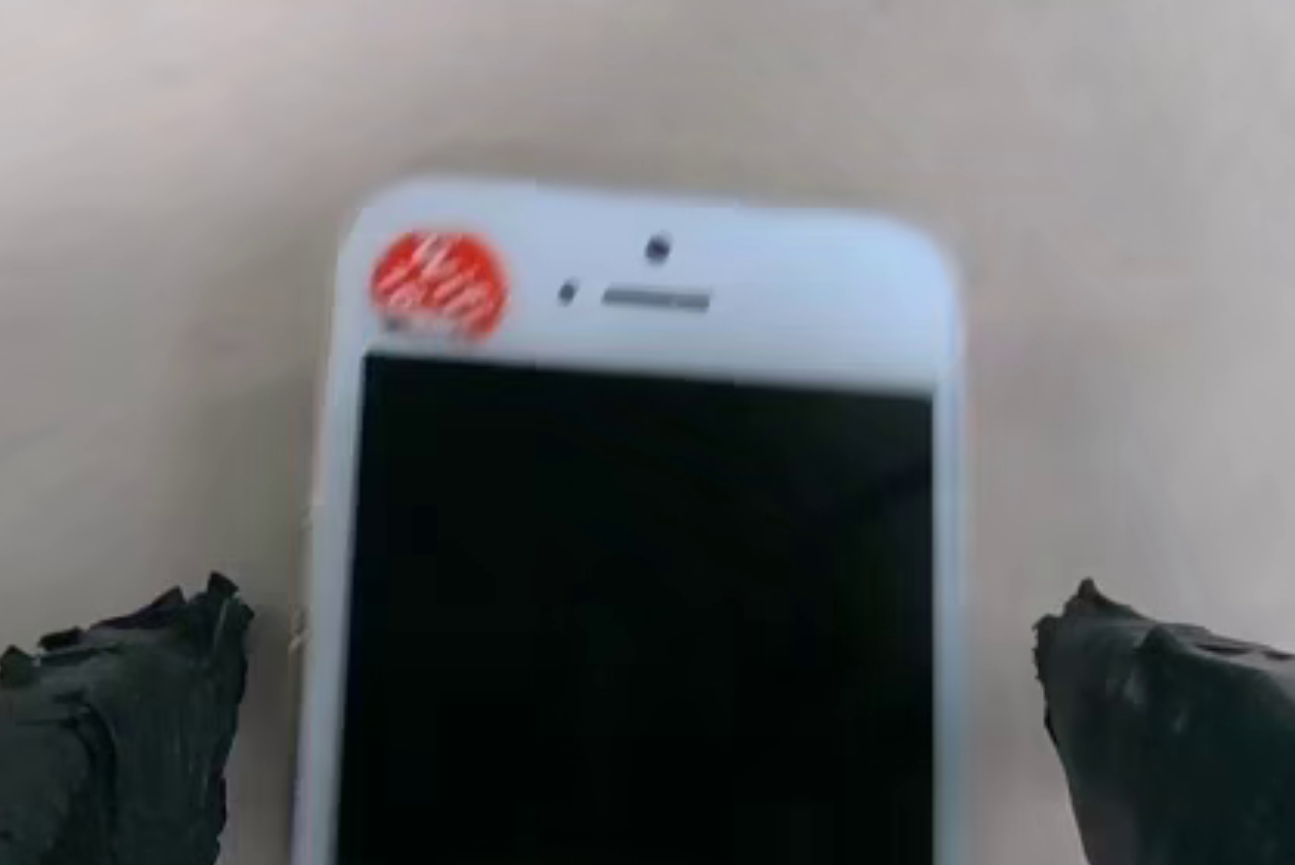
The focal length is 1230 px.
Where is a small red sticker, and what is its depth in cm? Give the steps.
Position in the image: (444, 283)
Edges: (376, 271), (505, 292)
Size in pixels = √((505 - 376)² + (292 - 271)²) = 131 px
True size ≈ 1.1 cm
Distance = focal length · true size / size in pixels = 1230 · 1.1 / 131 = 10.3 cm
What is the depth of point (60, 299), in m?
0.106
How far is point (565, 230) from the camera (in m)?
0.107
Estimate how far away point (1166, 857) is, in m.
0.081
